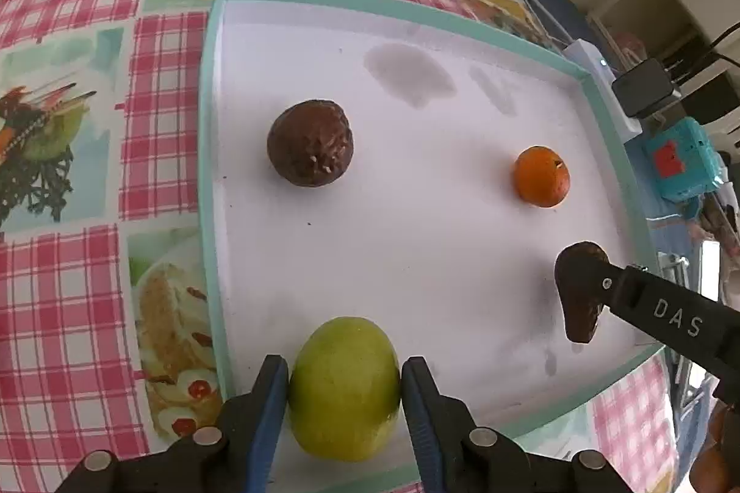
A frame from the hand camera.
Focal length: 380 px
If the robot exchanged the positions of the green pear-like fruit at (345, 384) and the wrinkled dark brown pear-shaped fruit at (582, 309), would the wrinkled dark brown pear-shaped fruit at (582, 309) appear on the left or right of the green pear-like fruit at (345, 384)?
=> left
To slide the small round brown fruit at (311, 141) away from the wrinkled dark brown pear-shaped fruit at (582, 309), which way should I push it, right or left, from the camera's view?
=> left
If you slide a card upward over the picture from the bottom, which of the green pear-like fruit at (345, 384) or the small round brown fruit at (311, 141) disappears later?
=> the small round brown fruit
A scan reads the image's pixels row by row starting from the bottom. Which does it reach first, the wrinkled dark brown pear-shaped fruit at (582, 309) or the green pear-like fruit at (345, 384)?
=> the green pear-like fruit
